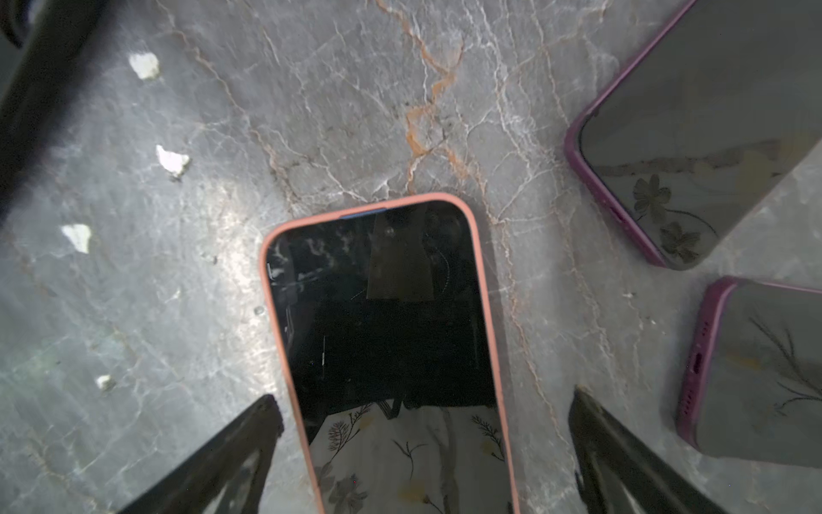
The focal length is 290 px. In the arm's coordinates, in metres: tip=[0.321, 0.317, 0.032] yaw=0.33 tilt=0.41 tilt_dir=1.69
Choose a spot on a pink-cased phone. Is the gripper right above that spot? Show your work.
Pink-cased phone: pixel (386, 339)
Where the gripper would land: (415, 391)
Gap right in the image ≈ -0.011 m
Gap up in the image ≈ 0.018 m
Image right, in the arm's axes = (cos(yaw), sin(yaw)) = (cos(0.33), sin(0.33)) = (0.946, 0.324)
Image up, in the arm's axes = (-sin(yaw), cos(yaw)) = (-0.324, 0.946)
Move = gap right · image right + gap up · image up = -0.011 · (0.946, 0.324) + 0.018 · (-0.324, 0.946) = (-0.016, 0.013) m
Target = tip + move = (0.321, 0.317) + (-0.016, 0.013) = (0.305, 0.330) m
Distance to move = √((-0.016)² + 0.013²) = 0.021 m
Lined up (within 0.02 m)? 0.021 ≥ 0.02, so no
